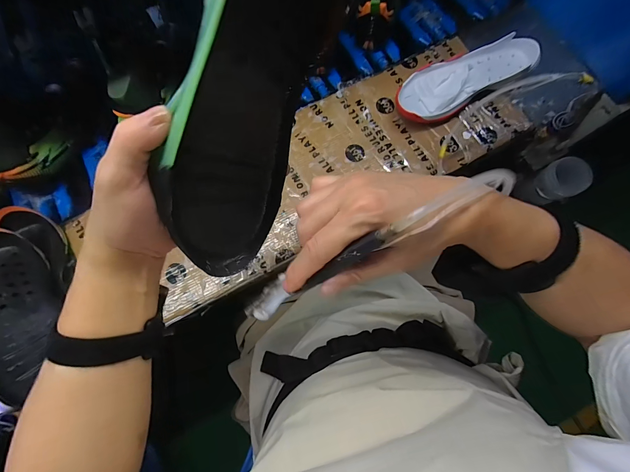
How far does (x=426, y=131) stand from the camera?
0.525m

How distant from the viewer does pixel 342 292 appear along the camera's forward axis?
0.564 metres

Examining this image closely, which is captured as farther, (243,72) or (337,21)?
(337,21)

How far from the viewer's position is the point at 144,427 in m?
0.270

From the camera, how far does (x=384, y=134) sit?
0.525m

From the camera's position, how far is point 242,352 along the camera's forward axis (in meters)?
0.599

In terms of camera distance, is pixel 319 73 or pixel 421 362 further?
pixel 319 73

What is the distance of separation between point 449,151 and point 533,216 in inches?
12.82

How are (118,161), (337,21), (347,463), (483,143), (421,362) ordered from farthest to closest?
(337,21)
(483,143)
(421,362)
(347,463)
(118,161)

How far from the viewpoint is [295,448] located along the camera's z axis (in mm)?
266

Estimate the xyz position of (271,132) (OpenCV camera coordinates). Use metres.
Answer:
(-0.034, -0.083, 0.243)

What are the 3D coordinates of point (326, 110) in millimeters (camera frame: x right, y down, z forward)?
(20, -220, 535)

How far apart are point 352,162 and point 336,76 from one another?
0.197 meters

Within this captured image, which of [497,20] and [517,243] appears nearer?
[517,243]

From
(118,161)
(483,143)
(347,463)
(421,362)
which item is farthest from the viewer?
(483,143)

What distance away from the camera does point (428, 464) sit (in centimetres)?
18.9

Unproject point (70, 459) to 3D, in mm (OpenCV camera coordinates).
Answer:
(-180, 164, 224)

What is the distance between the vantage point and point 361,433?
24.2 cm

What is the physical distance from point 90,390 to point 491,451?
11.34 inches

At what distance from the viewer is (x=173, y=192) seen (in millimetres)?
217

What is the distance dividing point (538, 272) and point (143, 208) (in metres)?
0.305

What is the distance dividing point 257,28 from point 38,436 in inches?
12.84

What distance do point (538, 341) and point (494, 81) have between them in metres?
0.410
